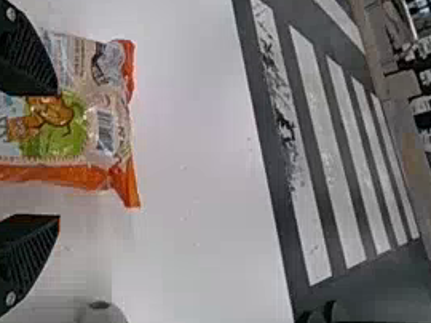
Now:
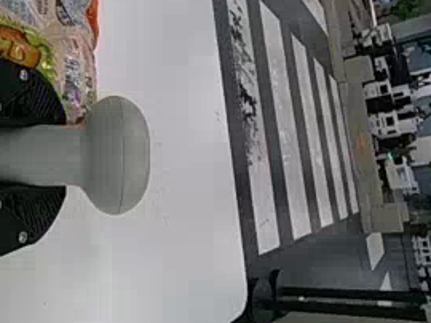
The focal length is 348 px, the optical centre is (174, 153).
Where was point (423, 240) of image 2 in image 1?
out of view
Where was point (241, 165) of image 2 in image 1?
[282, 190]
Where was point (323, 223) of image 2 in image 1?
[379, 249]
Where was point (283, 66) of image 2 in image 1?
[320, 88]
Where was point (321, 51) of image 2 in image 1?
[359, 70]
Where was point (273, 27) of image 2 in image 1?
[306, 51]
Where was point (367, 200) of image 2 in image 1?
[429, 223]
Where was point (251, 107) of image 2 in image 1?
[289, 132]
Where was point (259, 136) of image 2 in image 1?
[300, 160]
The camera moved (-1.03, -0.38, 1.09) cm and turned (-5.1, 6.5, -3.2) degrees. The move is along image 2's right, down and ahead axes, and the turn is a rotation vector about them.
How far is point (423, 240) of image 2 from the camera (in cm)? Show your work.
Match in image 1: out of view, so can't triangulate
Depth by eye ≈ 1240.5 cm
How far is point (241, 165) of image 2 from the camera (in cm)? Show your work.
Match in image 1: (282, 190)
Lens distortion: small
Without the rotation = (282, 190) rotated by (5.1, -6.5, 3.2) degrees = (238, 163)
Shift in x = 238 - 241 = -3 px, too small to triangulate
Depth by eye ≈ 238.9 cm
